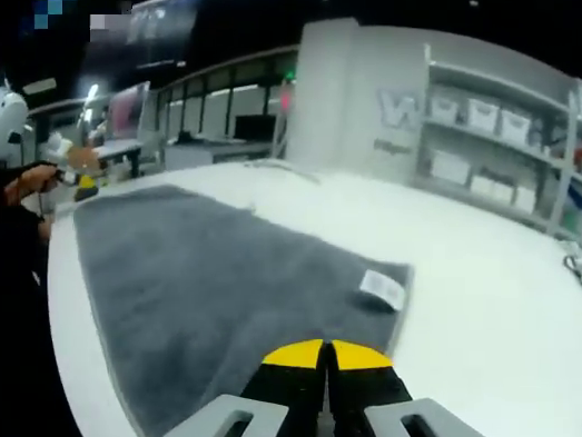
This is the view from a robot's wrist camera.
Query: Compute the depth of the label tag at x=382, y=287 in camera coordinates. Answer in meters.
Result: It's about 0.237 m away.
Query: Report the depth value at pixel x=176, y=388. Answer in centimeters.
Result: 12.6 cm from the camera.
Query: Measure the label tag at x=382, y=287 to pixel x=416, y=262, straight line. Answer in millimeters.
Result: About 139 mm apart.
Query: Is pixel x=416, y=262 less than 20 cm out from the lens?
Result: no
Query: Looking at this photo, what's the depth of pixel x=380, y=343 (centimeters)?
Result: I'd estimate 18.0 cm.
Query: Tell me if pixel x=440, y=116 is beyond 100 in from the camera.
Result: no
